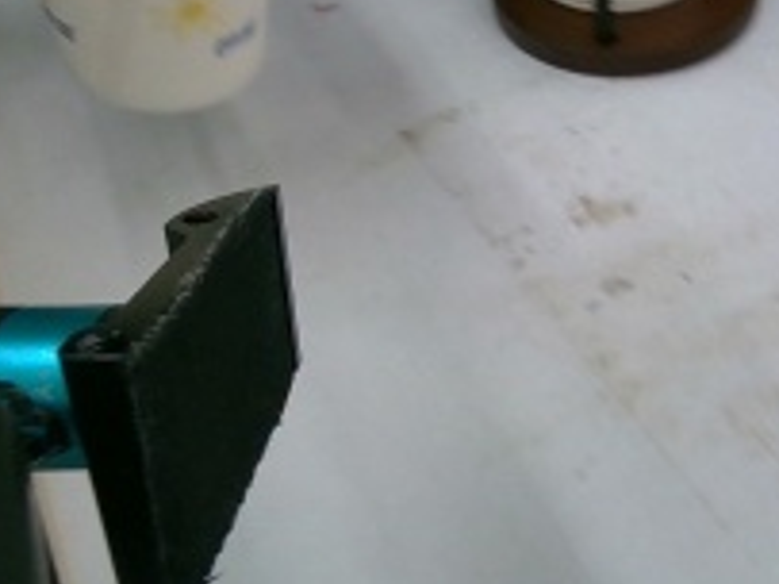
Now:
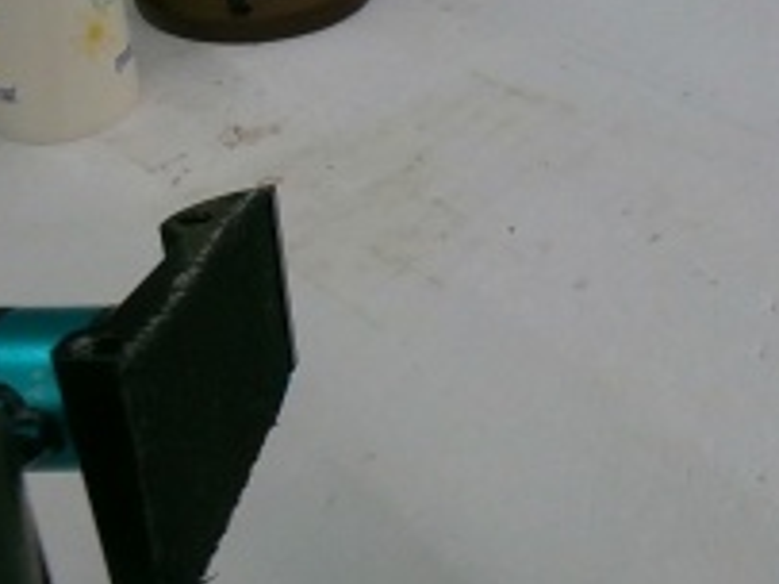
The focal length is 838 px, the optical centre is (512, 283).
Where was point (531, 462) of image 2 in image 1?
out of view
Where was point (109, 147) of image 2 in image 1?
[454, 201]
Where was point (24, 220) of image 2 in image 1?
[368, 284]
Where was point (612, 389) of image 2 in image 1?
out of view
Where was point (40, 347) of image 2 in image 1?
on the gripper
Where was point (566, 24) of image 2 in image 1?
out of view
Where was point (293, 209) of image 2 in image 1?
[639, 327]
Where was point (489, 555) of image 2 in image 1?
out of view
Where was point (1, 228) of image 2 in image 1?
[346, 290]
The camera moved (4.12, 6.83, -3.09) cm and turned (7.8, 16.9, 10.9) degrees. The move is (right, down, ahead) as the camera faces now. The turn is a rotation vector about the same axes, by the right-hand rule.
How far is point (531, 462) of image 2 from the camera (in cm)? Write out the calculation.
Match in image 1: out of view, so can't triangulate
Depth by eye ≈ 20.0 cm
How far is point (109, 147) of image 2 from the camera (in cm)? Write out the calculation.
Match in image 1: (454, 201)
Lens distortion: small
Without the rotation = (454, 201) rotated by (-7.8, -16.9, -10.9) degrees = (190, 352)
Shift in y = 352 − 147 = 205 px
Pixels from centre = 352 − 283 = 69 px
Depth = (focal length × move down − pixels from centre × move ahead) / shift = (838 × 6.83 − 69 × (-3.09)) / 205 = (5723.54 − (-213.21)) / 205 = 5936.75 / 205 = 29.0 cm
